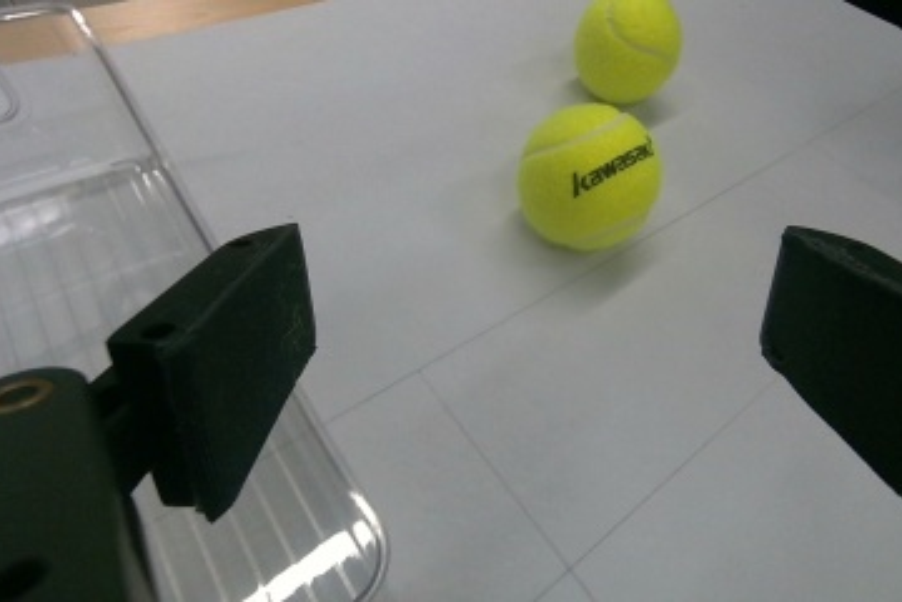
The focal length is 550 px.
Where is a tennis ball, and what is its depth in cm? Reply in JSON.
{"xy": [590, 169], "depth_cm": 22.5}
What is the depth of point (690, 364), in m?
0.24
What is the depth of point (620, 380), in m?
0.23
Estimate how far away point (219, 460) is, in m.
0.07
